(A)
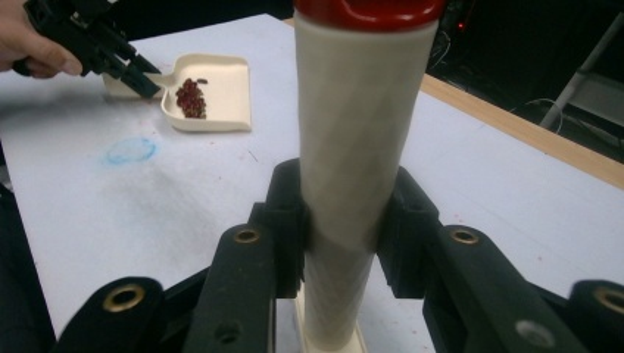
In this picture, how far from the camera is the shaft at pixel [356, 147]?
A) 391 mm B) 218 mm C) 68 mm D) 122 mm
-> C
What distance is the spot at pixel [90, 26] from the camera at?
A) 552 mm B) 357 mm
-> B
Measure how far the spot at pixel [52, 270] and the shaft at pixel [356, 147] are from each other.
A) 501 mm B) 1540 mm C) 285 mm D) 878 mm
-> C
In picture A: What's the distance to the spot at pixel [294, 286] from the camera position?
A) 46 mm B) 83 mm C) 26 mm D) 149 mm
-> B
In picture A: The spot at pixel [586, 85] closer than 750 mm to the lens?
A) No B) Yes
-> A
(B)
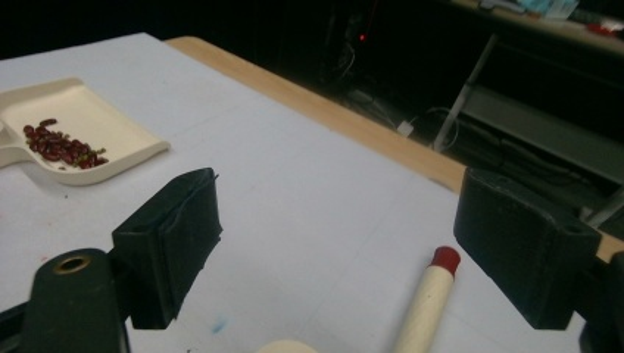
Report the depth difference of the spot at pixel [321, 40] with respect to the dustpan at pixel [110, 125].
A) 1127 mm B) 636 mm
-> A
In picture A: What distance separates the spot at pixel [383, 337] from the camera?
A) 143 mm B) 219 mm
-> B
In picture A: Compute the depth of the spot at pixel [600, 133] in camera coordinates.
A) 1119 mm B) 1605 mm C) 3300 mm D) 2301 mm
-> B
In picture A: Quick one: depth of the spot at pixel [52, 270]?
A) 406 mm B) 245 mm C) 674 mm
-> B
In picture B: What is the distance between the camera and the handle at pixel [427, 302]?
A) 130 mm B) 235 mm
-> B
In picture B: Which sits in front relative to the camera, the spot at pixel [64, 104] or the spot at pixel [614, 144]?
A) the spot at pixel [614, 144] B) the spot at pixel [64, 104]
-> B
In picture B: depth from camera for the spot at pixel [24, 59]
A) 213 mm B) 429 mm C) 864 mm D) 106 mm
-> B
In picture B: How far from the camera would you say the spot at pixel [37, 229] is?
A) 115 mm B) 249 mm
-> B
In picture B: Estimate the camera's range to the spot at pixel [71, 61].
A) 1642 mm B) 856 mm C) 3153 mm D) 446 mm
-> D
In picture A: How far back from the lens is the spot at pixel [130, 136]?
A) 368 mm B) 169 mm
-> A
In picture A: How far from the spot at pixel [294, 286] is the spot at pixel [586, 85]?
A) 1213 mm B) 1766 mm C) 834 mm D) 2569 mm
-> B
